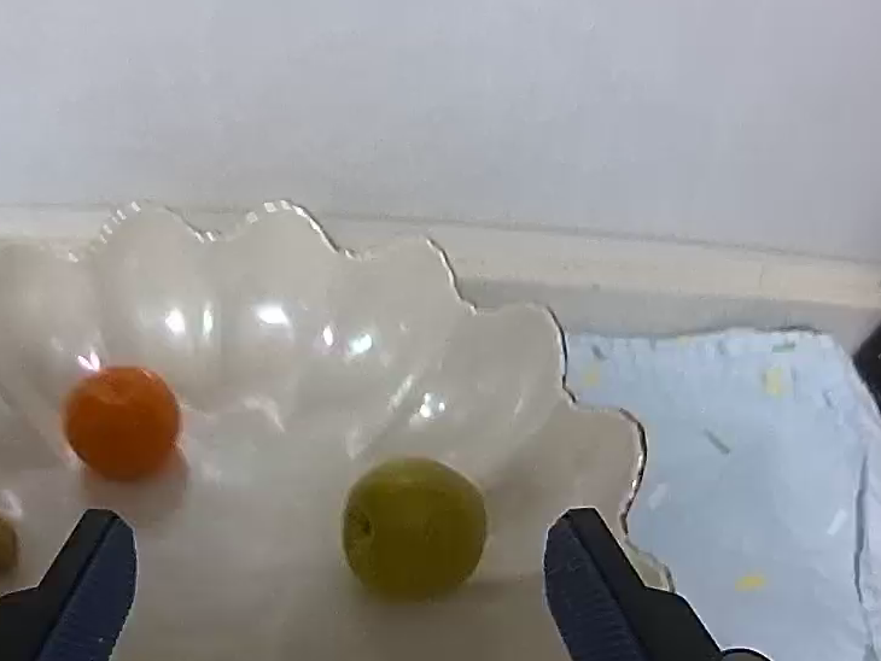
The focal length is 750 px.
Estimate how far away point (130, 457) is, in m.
0.268
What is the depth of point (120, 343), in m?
0.311
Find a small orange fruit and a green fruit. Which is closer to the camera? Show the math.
Small orange fruit: pixel (118, 420), depth ≈ 26.6 cm
Green fruit: pixel (413, 518), depth ≈ 22.4 cm
Compare the depths: 22.4 < 26.6
Closer to the camera: green fruit
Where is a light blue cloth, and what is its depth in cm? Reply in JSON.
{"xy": [775, 490], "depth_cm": 28.5}
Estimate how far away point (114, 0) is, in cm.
27.3
